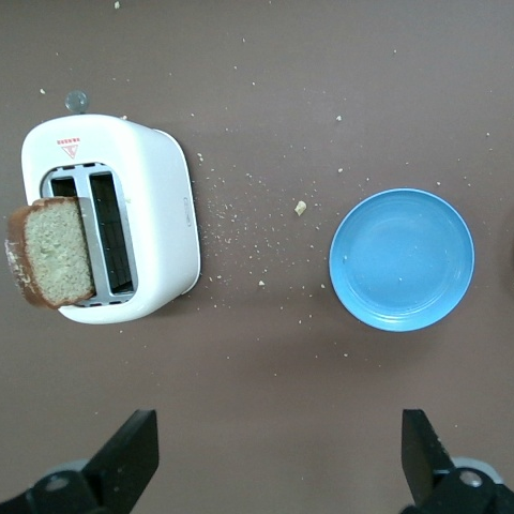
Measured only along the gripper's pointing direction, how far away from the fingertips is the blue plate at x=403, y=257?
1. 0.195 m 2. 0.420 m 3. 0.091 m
2
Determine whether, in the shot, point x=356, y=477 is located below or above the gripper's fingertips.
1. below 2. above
1
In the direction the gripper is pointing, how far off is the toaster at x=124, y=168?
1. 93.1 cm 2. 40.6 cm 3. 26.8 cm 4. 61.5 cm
3
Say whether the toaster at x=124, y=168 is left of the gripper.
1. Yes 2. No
1
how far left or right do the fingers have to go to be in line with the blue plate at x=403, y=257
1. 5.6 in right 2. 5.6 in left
1
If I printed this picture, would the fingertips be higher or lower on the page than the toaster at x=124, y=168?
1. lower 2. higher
1
